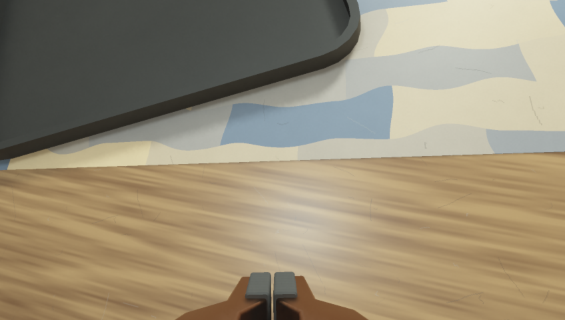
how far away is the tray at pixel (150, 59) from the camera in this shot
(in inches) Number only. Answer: 11.2
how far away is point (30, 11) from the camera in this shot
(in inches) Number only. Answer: 13.3
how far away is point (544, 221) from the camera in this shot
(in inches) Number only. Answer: 7.5
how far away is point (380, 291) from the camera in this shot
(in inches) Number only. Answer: 7.5
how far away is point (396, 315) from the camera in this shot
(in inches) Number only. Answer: 7.3
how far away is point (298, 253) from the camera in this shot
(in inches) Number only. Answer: 8.1
